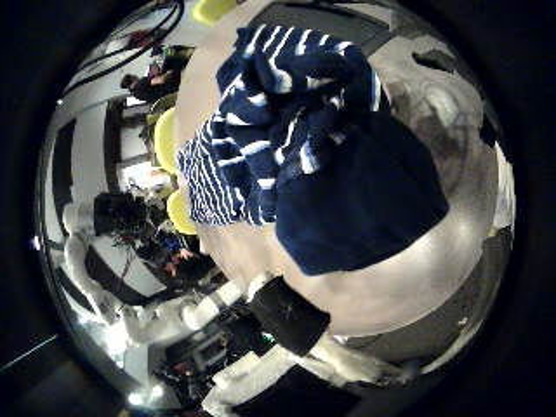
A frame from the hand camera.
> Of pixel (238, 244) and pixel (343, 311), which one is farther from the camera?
pixel (238, 244)
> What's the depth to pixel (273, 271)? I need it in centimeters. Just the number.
24.2
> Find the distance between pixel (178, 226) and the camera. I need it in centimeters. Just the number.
97.0
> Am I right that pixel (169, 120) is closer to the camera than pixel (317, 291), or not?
No.
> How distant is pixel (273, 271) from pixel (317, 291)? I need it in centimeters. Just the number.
9.2
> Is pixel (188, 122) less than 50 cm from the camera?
Yes.
